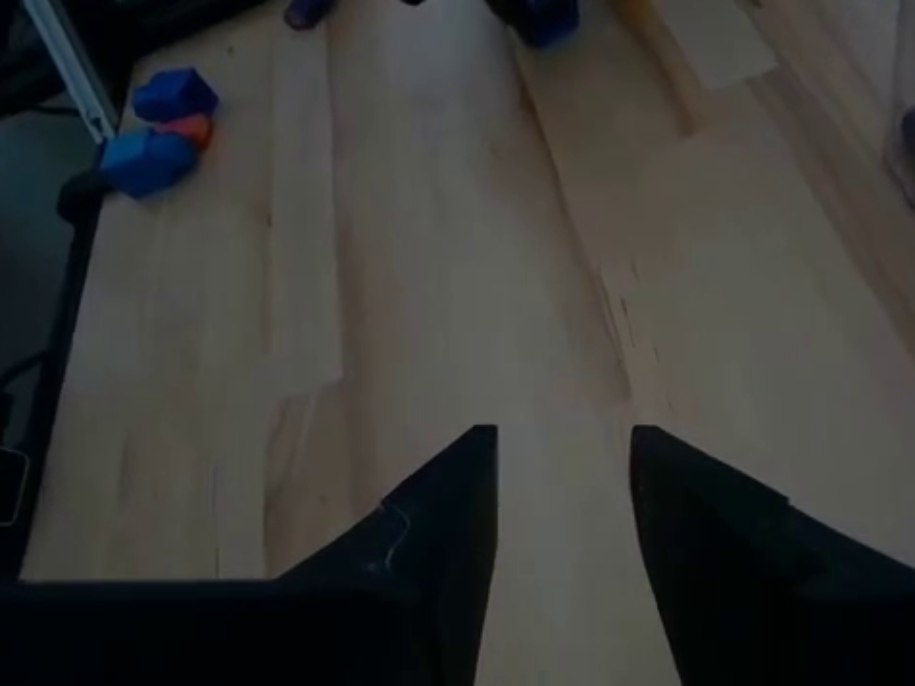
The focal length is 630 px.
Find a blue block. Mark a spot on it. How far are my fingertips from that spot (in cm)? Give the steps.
Where the fingertips would meet: at (572, 451), depth ≈ 10.9 cm
Blue block: at (177, 97), depth ≈ 46.6 cm
Forward = object depth - fingertip depth = 46.6 - 10.9 = 35.7 cm
Right of the fingertips ≈ -26.2 cm
Down from the fingertips ≈ -20.6 cm
Straight-line distance = √(forward² + right² + down²) = √(35.7² + (-26.2)² + (-20.6)²) = 48.8 cm
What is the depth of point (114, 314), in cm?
40.9
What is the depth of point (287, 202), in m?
0.411
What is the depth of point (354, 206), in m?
0.389
